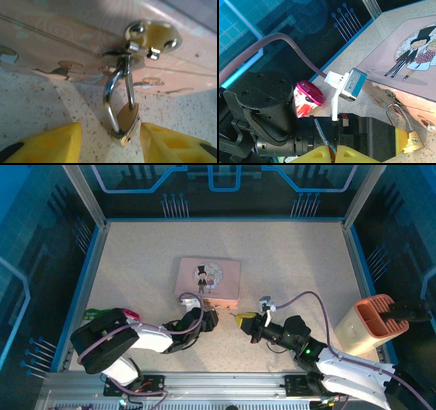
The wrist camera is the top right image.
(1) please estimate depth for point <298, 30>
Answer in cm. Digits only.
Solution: 73.1
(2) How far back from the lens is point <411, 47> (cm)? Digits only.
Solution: 28.2
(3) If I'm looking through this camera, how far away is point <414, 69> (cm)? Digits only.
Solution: 23.8
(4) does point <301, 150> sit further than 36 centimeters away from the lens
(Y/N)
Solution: N
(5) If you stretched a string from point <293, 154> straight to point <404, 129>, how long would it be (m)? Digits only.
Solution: 0.182
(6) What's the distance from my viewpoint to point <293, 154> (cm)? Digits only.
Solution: 20.8
